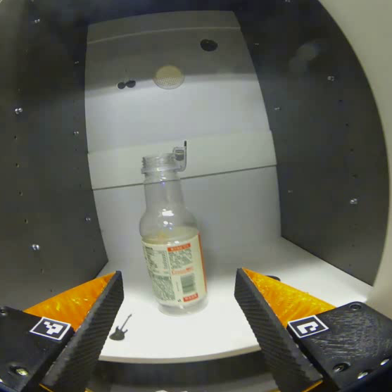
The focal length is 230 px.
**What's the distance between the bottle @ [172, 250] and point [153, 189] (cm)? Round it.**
Just about 7 cm.

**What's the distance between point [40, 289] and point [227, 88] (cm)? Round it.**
Just about 43 cm.

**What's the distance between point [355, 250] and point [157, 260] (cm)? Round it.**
Just about 21 cm.

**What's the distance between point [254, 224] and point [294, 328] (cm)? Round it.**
Just about 32 cm.

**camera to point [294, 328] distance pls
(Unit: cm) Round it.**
Point [294, 328] sits about 7 cm away.

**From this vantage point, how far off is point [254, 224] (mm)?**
Its depth is about 383 mm.

